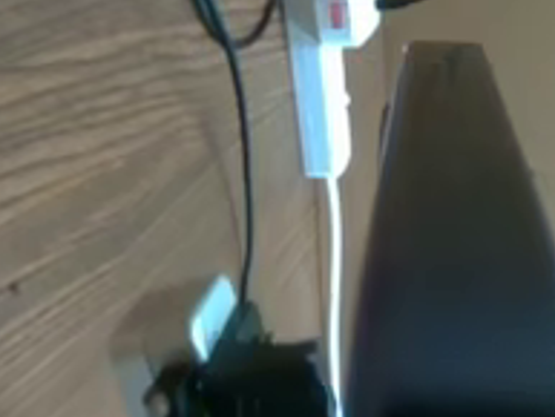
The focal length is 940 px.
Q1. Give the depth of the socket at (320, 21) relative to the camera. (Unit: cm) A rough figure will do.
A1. 66 cm

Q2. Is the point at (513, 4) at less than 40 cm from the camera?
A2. no

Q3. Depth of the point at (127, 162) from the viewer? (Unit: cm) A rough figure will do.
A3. 44 cm

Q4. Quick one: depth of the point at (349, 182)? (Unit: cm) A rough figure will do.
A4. 86 cm

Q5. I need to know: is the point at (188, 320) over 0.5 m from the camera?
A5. no

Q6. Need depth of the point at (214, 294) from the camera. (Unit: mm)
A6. 249 mm

